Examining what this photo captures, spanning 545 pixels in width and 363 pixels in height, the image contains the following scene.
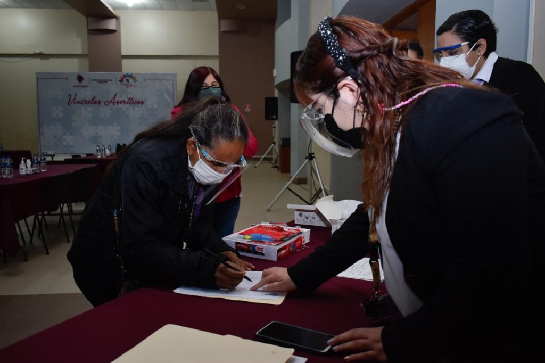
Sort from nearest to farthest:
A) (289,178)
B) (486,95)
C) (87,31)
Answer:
(486,95) < (289,178) < (87,31)

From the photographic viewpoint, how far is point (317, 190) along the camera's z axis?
6.52 metres

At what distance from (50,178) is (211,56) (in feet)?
28.3

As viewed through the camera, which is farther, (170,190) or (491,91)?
(170,190)

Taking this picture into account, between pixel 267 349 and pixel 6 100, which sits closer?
pixel 267 349

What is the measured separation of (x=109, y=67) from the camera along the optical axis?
10.9 meters

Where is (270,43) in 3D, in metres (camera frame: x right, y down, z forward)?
(-0.06, -3.71, 11.39)

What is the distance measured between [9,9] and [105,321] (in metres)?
12.8

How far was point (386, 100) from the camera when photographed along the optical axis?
74cm

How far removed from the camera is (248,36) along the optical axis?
37.1ft

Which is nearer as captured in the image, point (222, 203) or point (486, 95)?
point (486, 95)

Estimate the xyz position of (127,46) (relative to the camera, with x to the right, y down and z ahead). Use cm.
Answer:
(-386, -361, 1125)

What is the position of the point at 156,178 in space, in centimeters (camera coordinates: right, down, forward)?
(-34, -1, 123)

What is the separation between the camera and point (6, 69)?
11.0m

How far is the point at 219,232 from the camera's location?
2318 millimetres

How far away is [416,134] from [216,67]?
11669 millimetres

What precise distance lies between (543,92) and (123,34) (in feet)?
37.1

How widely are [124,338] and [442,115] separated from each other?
0.73 metres

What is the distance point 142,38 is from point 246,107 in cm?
331

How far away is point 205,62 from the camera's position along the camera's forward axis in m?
11.8

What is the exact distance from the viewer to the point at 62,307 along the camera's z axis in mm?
2609

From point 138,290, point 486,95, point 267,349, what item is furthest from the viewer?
point 138,290

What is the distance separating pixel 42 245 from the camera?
3.98m
